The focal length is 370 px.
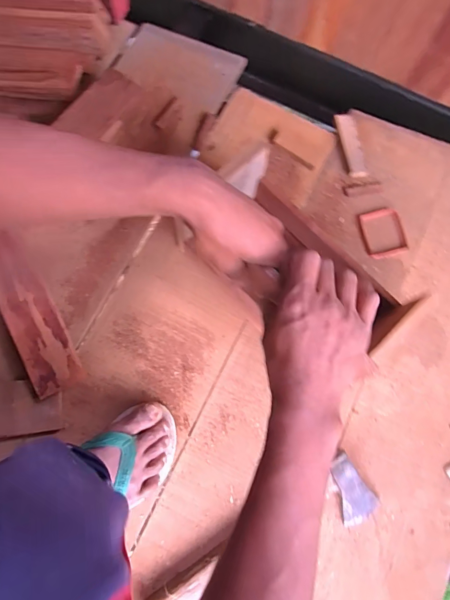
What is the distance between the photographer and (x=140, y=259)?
1.870ft

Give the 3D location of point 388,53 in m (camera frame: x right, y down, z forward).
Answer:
(0.265, -0.401, 0.609)

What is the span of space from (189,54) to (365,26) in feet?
0.95

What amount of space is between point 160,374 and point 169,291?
0.12m

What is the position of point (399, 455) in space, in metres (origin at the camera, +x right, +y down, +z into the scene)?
(0.242, 0.216, 0.520)

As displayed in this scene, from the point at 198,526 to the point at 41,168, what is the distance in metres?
0.46

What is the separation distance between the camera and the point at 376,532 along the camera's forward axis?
49.7cm

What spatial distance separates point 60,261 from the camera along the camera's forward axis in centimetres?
55.5

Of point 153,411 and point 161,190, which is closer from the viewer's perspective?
point 161,190

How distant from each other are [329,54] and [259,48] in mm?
152

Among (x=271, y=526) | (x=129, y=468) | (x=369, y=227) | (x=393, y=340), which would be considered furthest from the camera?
(x=369, y=227)

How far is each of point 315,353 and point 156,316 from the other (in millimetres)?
308

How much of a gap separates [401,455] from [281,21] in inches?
28.42

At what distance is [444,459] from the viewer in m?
0.52

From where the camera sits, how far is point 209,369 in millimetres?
541

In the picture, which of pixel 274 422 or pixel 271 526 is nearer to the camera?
pixel 271 526

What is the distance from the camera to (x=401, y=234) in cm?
58.9

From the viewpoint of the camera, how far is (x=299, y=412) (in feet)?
0.96

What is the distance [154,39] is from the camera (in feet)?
2.16

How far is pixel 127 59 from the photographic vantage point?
665 mm

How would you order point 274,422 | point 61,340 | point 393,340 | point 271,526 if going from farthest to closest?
point 61,340
point 393,340
point 274,422
point 271,526

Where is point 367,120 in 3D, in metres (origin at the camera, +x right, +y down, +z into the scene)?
(0.242, -0.303, 0.634)

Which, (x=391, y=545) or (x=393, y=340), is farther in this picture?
(x=391, y=545)
